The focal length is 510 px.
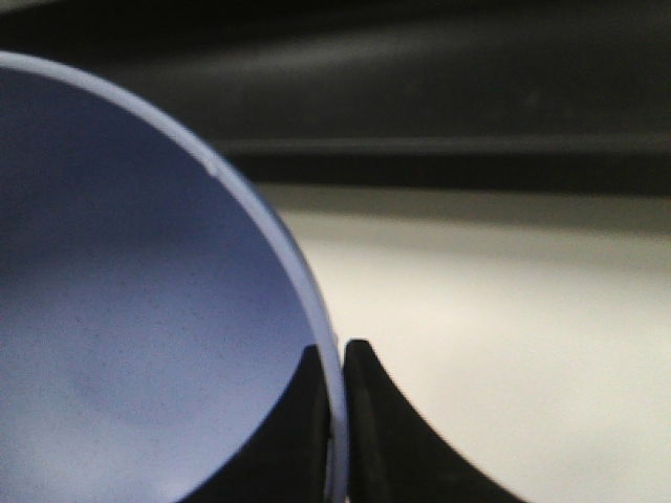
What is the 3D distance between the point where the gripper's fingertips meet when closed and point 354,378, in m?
0.024

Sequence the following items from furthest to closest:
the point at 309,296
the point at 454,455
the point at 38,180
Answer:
the point at 38,180 > the point at 309,296 > the point at 454,455

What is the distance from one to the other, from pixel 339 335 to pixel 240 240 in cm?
25.1

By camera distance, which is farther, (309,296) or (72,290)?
(72,290)

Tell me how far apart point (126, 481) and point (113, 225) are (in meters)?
0.074

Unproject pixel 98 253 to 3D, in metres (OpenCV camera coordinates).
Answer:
(-0.069, 0.004, 0.147)

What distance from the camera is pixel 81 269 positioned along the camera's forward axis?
0.149 m

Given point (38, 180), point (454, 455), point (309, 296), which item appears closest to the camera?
point (454, 455)

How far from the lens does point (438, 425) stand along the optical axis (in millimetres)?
328

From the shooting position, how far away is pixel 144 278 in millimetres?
147

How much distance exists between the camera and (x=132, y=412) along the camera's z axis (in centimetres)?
15.2

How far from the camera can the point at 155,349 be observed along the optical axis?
150 millimetres

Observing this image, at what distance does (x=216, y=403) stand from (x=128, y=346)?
0.102 feet

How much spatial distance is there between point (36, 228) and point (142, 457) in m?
0.072

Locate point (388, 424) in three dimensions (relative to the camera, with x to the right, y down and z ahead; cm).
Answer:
(0.8, 2.8, 8.0)

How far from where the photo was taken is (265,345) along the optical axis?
0.139 metres

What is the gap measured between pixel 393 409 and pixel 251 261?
63mm

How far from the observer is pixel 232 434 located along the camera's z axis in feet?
0.478

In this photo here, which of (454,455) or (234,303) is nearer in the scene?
(454,455)

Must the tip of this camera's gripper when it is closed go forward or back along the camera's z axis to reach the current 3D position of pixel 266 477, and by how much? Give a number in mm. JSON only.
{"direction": "back", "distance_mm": 51}

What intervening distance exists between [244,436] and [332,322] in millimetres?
233

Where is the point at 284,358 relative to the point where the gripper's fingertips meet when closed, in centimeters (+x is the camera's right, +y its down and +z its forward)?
(-1.5, 0.0, 2.0)

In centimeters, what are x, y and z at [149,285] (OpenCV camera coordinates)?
(-5.4, 1.3, 14.7)

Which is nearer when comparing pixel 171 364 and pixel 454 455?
pixel 454 455

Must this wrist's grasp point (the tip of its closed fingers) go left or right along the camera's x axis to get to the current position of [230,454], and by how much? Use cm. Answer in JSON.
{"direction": "left", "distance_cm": 3.2}

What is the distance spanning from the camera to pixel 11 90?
4.44 inches

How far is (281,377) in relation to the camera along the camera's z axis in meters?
0.139
